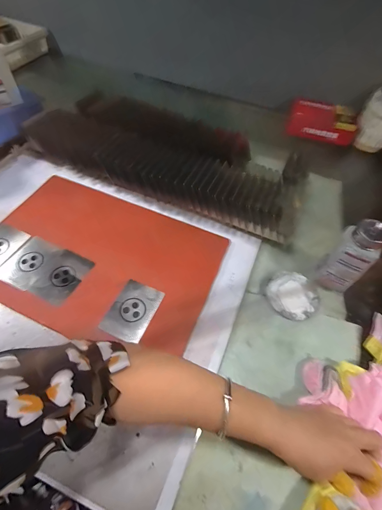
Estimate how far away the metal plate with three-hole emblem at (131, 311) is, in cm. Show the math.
Opposite edges: (145, 285), (115, 338)
Actual span ≈ 9.0 cm
Span in the image = √((145 - 115)² + (338 - 285)²) = 61 px
Focal length ≈ 260 px
Depth = focal length × actual span / span in the image = 260 × 9.0 / 61 = 38.4 cm
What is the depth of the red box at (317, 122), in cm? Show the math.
Opposite edges: (289, 115), (357, 128)
Actual span ≈ 18.2 cm
Span in the image = √((357 - 289)² + (128 - 115)²) = 69 px
Depth = focal length × actual span / span in the image = 260 × 18.2 / 69 = 68.6 cm
